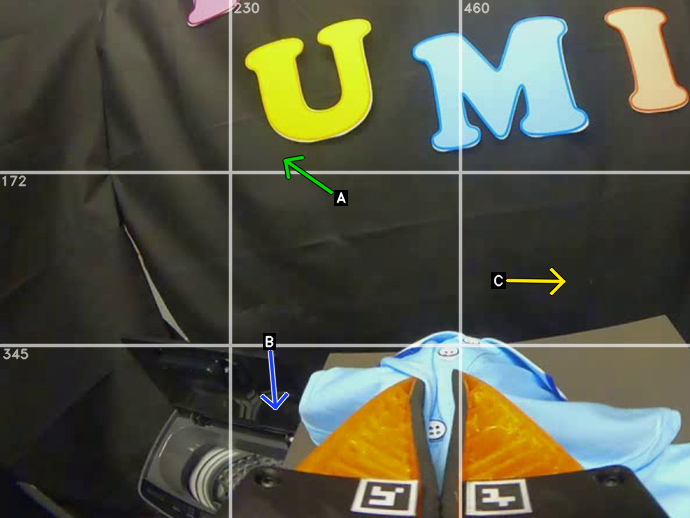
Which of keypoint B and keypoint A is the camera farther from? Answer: Keypoint A.
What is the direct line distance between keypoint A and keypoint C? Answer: 77.9cm.
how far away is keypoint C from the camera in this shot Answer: 83.0cm.
